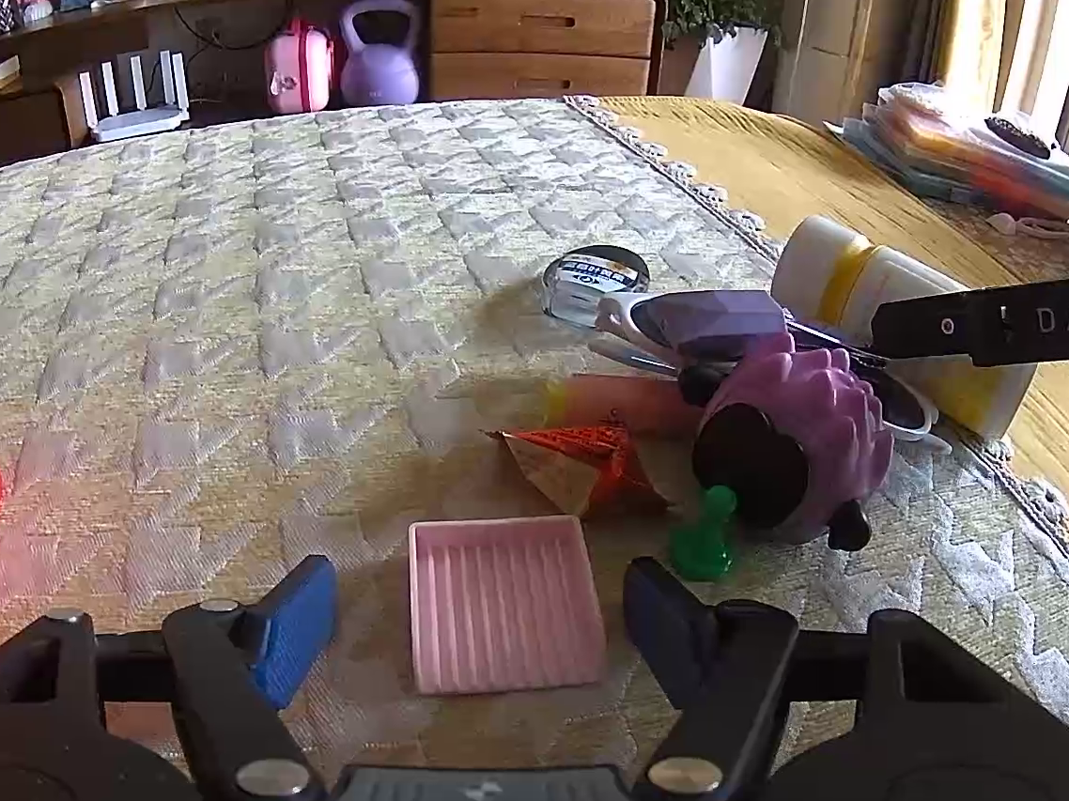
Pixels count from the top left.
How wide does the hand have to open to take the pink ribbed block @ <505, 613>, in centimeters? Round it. 4
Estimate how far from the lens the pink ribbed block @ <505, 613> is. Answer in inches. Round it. 6
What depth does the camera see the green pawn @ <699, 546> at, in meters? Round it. 0.17
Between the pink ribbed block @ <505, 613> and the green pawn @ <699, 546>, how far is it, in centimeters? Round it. 5
